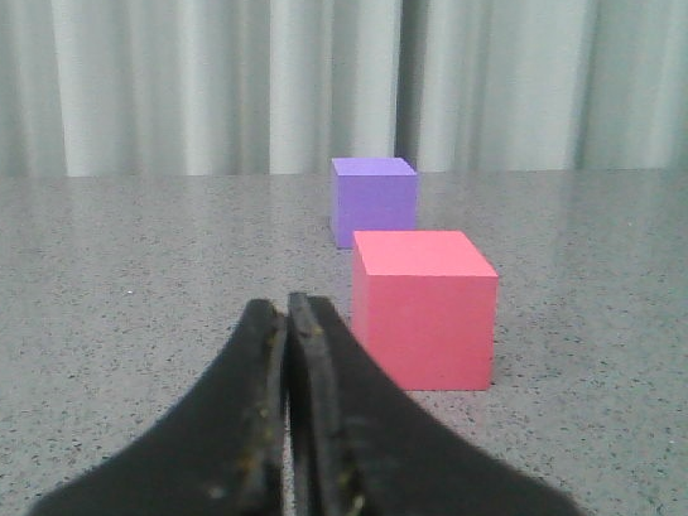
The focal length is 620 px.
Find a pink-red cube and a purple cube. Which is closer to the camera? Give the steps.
Pink-red cube: pixel (423, 283), depth ~ 28.7 cm
Purple cube: pixel (375, 191), depth ~ 47.7 cm
Compare the depths: 28.7 < 47.7
Closer: pink-red cube
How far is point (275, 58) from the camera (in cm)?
68.5
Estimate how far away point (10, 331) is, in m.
0.364
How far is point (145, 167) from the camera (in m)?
0.744
